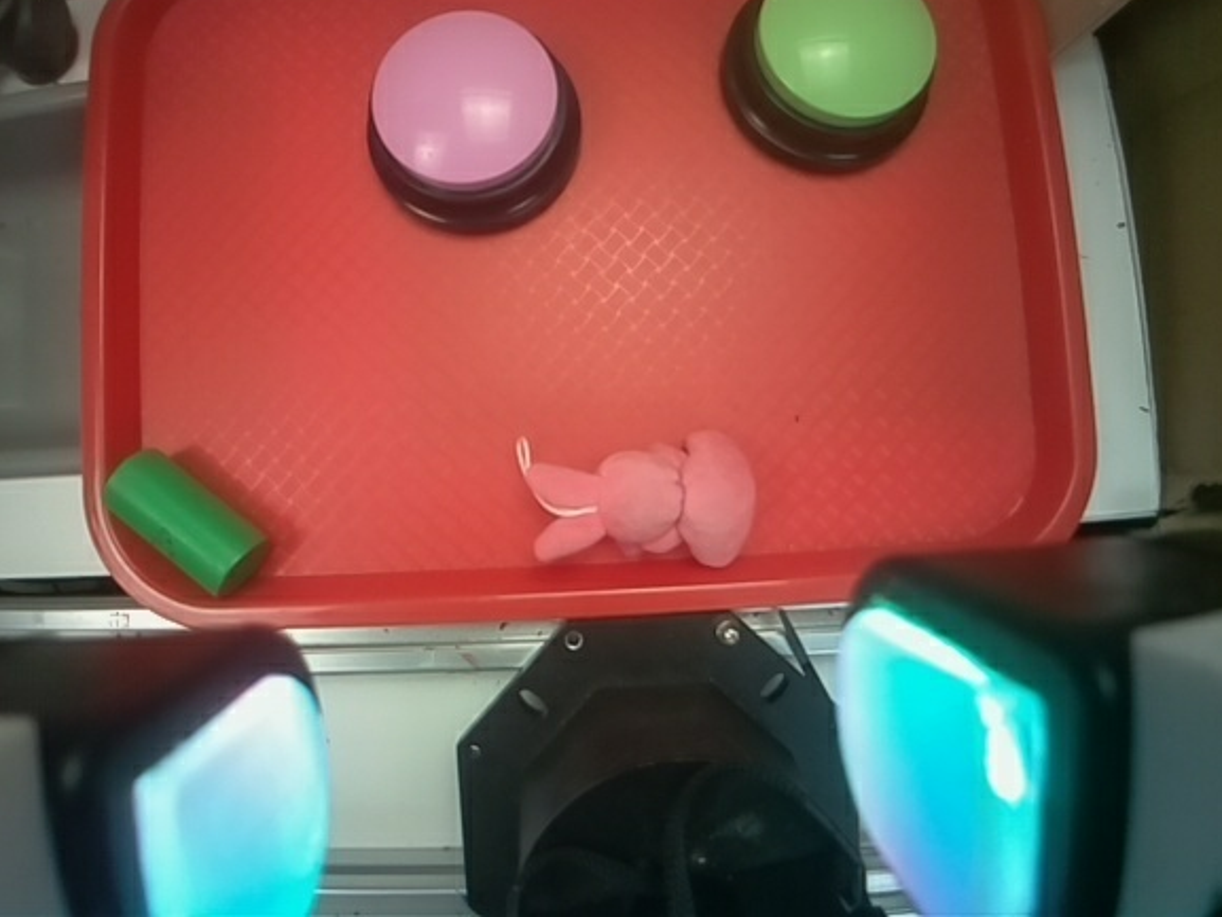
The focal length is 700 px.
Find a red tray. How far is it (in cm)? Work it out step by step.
Location: (327, 301)
Endpoints: (83, 269), (1074, 248)
Apparent size = √((1074 - 83)² + (269 - 248)²) = 991 px
Real size ≈ 41.1 cm
Distance = focal length · real size / apparent size = 700 · 41.1 / 991 = 29.0 cm
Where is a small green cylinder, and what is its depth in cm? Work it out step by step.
Location: (187, 524)
Endpoints: (117, 467), (252, 575)
Apparent size = √((252 - 117)² + (575 - 467)²) = 173 px
Real size ≈ 6.6 cm
Distance = focal length · real size / apparent size = 700 · 6.6 / 173 = 26.7 cm
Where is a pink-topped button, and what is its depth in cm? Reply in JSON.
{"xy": [471, 115], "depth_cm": 25.2}
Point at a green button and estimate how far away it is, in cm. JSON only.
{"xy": [841, 56], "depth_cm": 25.2}
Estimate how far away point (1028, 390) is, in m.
0.287
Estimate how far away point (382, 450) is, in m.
0.284
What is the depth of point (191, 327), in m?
0.288
